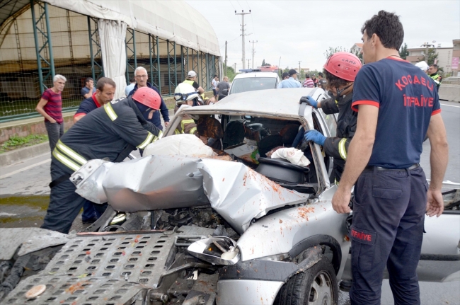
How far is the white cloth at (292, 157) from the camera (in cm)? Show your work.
Edge pixels: (273, 152), (310, 162)
Physical size ≈ 29.8 cm
Size in pixels = √((310 - 273)² + (162 - 152)²) = 38 px
Focal length ≈ 350 px
Depth = focal length × physical size / size in pixels = 350 × 29.8 / 38 = 274.5 cm
